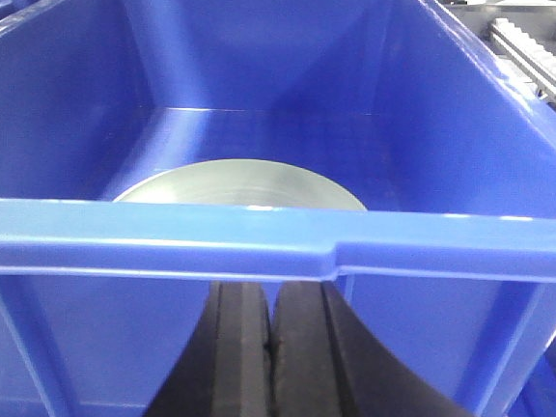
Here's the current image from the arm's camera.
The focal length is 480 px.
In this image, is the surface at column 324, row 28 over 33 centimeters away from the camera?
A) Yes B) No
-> A)
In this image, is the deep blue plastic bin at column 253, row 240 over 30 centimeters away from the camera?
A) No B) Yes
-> A)
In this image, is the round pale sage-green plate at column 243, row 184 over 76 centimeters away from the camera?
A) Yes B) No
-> B)
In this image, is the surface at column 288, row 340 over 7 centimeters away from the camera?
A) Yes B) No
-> A)
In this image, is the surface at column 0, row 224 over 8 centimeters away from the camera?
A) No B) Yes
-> B)
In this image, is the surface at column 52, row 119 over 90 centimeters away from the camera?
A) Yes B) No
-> B)
